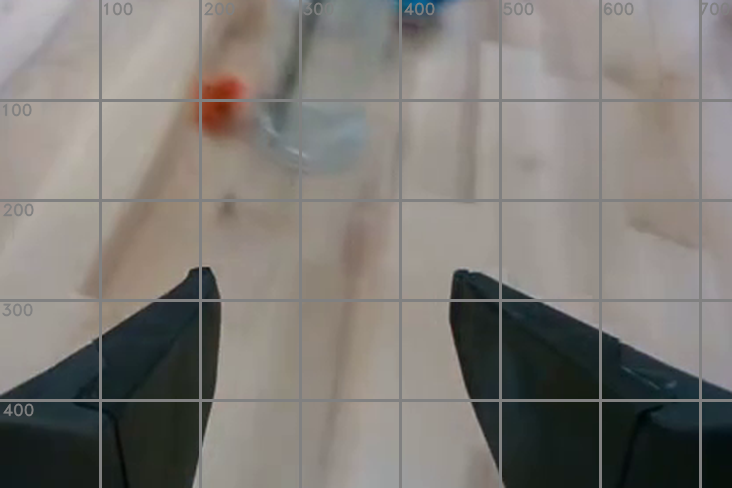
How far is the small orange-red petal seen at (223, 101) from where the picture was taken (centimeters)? 32.7
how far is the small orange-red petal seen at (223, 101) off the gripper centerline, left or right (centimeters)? left 4.7
